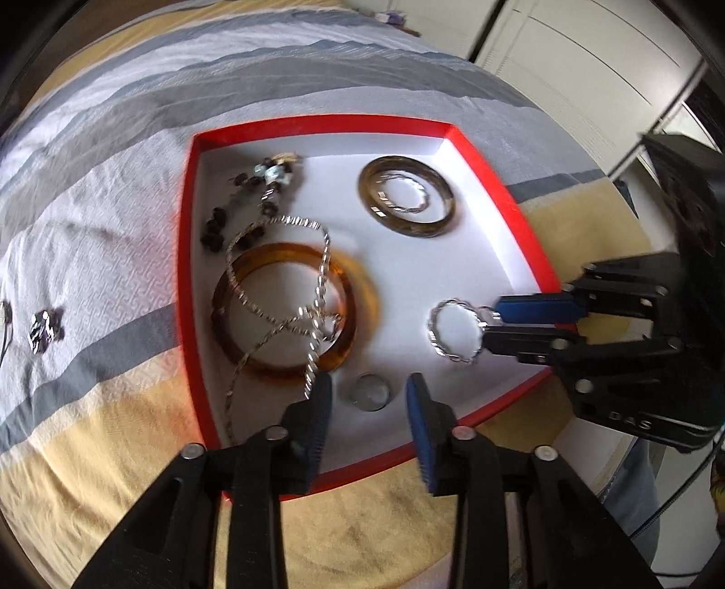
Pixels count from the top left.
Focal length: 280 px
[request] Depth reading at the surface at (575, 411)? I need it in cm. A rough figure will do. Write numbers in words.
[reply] nine centimetres
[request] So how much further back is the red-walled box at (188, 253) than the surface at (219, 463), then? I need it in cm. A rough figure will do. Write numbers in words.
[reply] five centimetres
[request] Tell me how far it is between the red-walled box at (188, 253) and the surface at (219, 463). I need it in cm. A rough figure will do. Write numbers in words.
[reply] nine centimetres
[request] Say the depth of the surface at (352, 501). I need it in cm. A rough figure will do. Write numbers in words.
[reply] ten centimetres
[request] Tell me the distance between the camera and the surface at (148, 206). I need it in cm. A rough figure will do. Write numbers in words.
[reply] fourteen centimetres
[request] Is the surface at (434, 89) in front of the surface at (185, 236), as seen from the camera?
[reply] no
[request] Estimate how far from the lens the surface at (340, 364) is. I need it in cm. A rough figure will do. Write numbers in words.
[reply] thirteen centimetres
